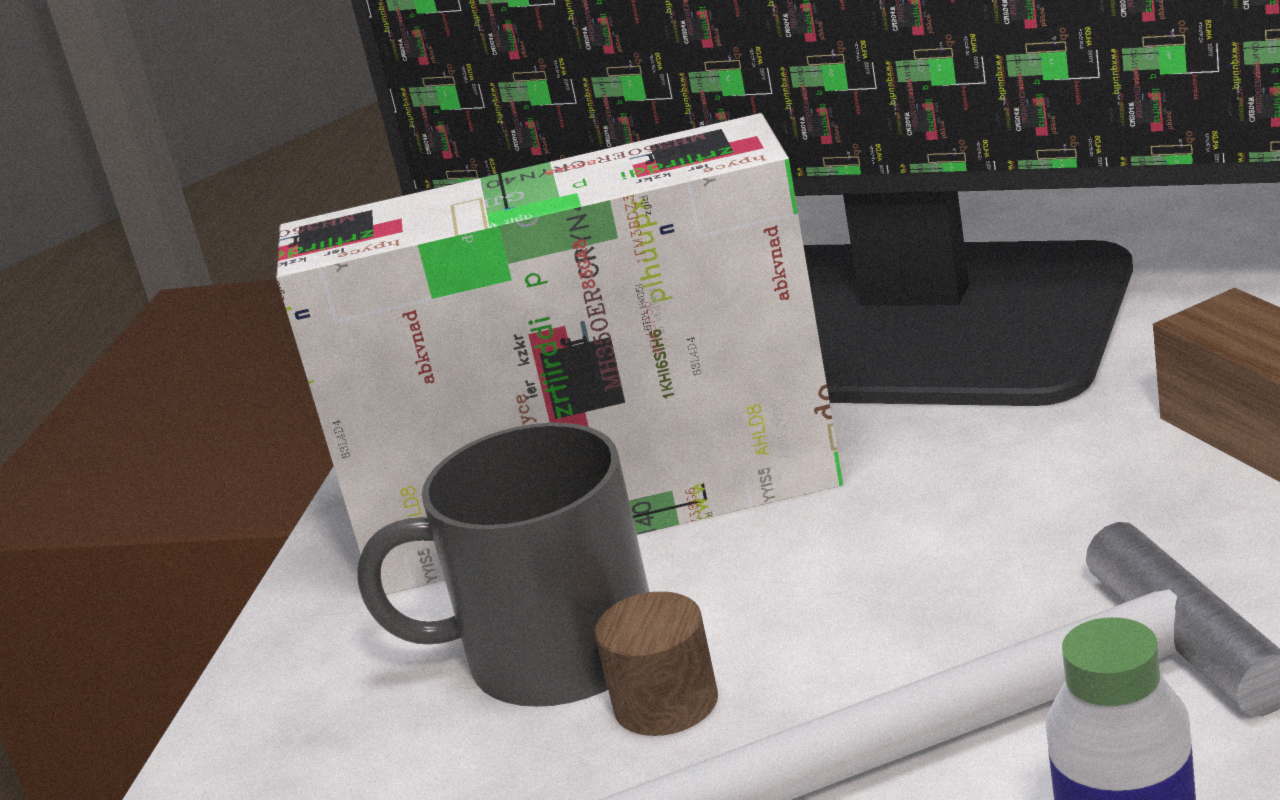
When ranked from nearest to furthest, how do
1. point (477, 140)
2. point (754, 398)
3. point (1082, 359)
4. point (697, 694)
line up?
point (697, 694) < point (754, 398) < point (1082, 359) < point (477, 140)

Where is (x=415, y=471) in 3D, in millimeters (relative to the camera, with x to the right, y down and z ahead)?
(-103, 33, 919)

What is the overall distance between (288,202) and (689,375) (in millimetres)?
3148

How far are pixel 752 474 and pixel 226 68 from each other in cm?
340.9

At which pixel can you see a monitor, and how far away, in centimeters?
(872, 141), 103.2 centimeters

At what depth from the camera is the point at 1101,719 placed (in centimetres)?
64.1

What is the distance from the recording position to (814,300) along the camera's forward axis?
3.648 feet

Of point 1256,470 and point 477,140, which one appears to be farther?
point 477,140

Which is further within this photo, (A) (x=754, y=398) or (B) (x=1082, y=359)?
(B) (x=1082, y=359)

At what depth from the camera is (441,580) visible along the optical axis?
947 millimetres

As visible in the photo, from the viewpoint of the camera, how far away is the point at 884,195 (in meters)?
1.057

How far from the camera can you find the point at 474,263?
34.54 inches

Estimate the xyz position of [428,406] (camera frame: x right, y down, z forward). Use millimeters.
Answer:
(-95, 3, 905)

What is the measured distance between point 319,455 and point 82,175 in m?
2.213

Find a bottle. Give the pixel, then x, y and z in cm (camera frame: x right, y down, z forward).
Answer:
(1117, 719), at (15.2, 10.2, 63.9)

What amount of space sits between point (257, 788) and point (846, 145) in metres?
0.445

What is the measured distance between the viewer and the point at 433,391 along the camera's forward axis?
902 millimetres

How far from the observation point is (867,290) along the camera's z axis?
3.574 feet

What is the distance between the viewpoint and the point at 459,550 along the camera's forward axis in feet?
2.686
